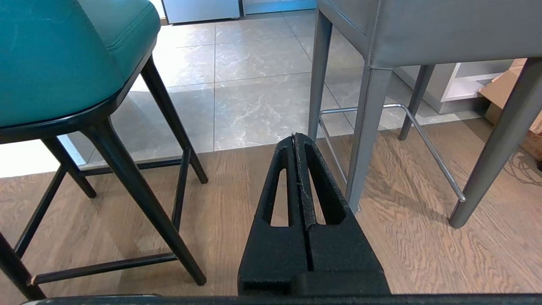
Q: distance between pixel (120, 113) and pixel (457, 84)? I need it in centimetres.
156.3
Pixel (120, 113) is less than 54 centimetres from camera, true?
no
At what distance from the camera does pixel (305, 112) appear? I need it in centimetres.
128.6
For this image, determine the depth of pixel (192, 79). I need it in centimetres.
155.9
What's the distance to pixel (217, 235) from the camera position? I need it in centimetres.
83.3
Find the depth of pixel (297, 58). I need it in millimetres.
1719
